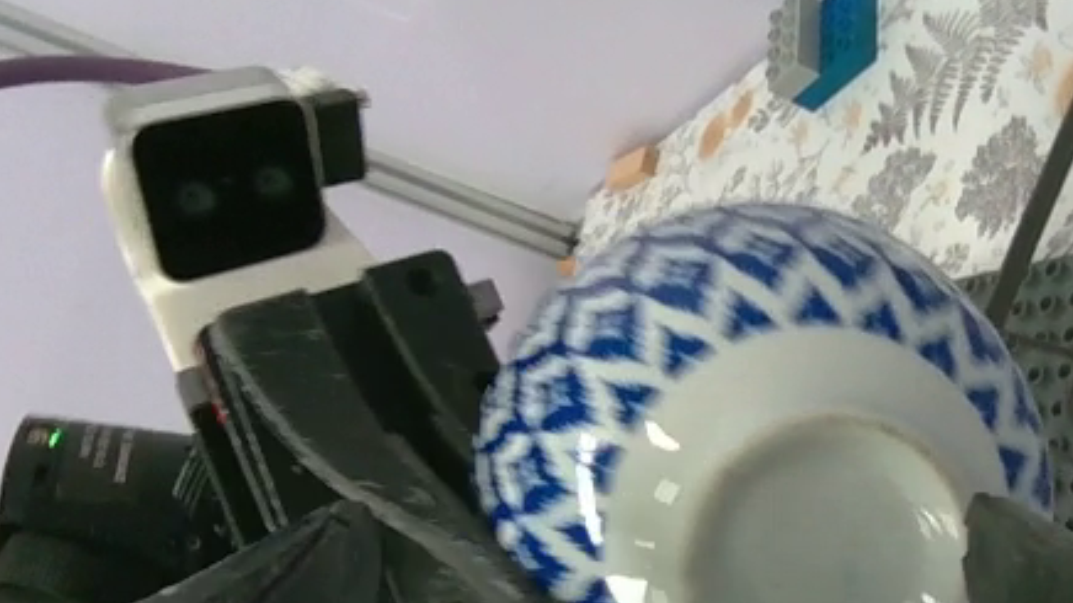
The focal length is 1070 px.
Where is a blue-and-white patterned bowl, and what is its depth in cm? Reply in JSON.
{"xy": [761, 404], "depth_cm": 16.4}
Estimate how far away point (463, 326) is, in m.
0.244
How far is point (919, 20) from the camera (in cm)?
63.2
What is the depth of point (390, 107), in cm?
94.6
